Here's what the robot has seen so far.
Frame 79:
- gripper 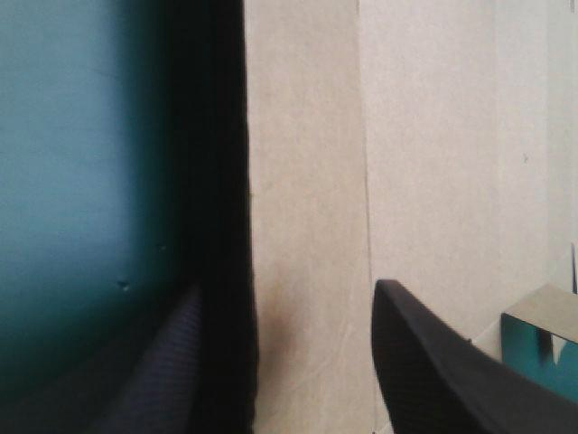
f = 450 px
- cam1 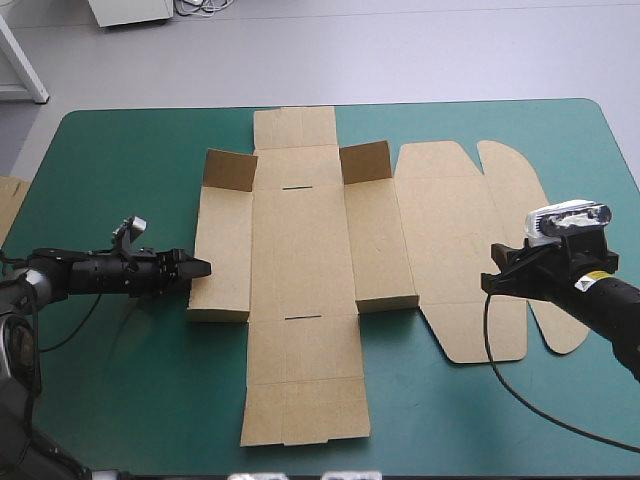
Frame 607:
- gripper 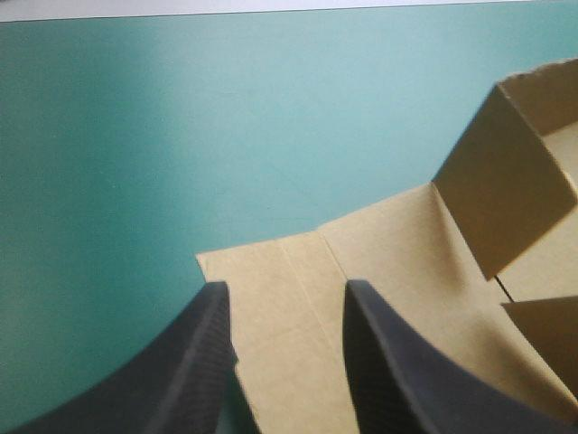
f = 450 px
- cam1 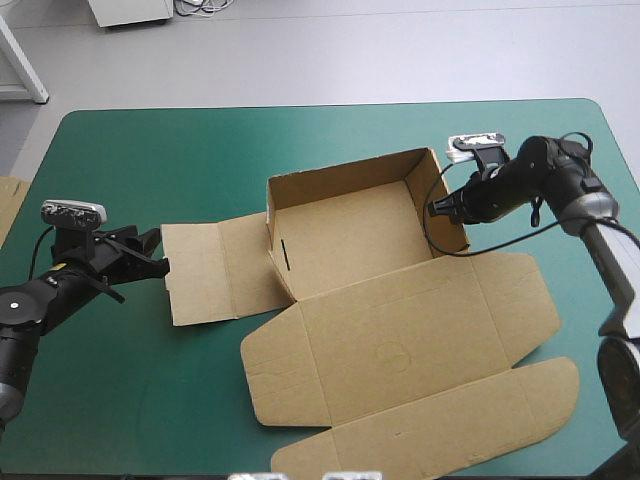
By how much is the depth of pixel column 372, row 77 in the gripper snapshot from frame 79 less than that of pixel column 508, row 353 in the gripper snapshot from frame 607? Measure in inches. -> 3.4 inches
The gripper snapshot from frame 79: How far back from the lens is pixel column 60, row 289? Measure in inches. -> 3.9 inches
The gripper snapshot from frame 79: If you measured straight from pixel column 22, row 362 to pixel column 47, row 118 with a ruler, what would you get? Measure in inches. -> 2.0 inches
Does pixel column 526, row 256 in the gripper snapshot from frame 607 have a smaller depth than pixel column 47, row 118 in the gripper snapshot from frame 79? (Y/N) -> N
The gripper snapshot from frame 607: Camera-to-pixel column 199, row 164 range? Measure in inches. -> 14.3 inches
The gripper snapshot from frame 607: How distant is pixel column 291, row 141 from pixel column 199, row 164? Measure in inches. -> 3.2 inches
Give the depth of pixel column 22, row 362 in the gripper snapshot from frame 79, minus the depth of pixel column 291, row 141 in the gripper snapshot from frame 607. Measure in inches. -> -11.5 inches
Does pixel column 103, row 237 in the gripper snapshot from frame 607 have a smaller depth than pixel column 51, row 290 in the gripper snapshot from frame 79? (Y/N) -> N
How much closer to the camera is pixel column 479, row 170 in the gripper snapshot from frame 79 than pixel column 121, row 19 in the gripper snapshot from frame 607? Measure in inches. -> 8.0 inches
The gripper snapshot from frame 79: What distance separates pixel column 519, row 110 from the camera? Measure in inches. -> 13.2 inches
